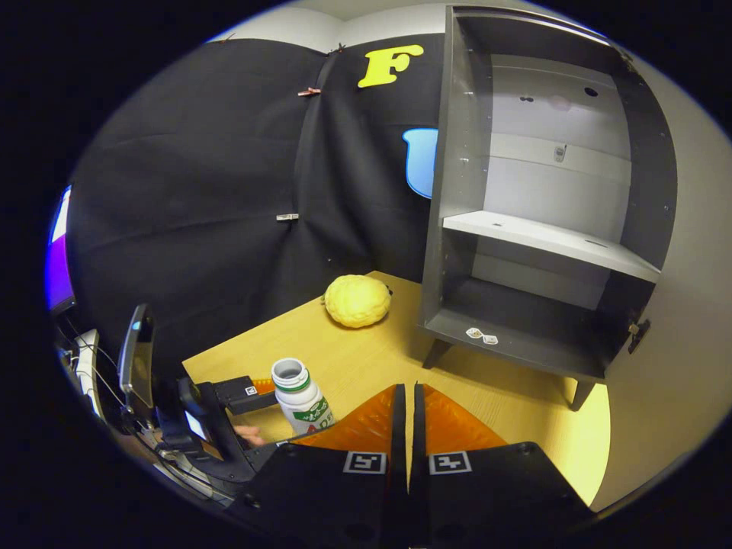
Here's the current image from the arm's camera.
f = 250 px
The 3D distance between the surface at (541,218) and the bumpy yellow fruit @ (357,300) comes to 52.5 centimetres.
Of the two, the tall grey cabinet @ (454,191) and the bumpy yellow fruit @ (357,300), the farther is the bumpy yellow fruit.
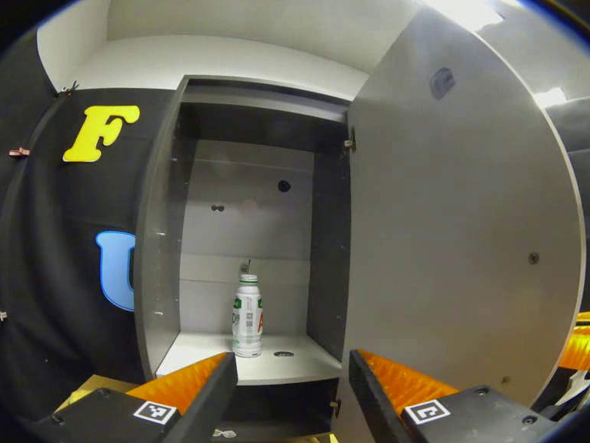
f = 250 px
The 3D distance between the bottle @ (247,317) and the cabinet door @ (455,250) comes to 41.7 centimetres.
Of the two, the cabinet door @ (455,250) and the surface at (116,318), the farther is the surface at (116,318).
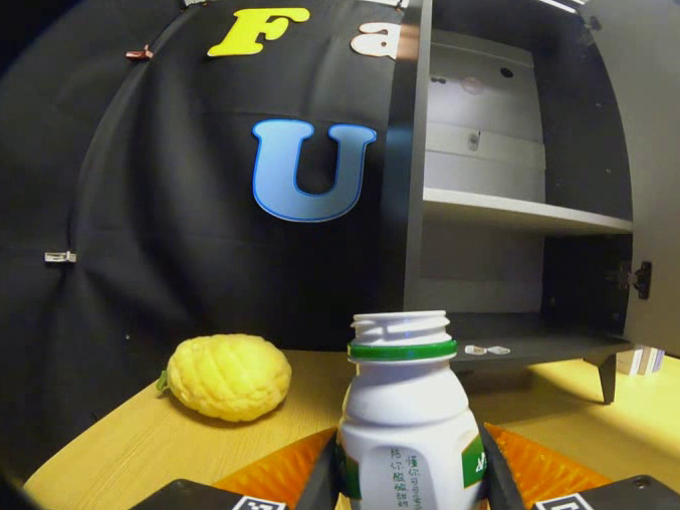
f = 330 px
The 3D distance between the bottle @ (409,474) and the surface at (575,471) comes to 5.7 centimetres.
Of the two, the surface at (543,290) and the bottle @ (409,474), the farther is the surface at (543,290).
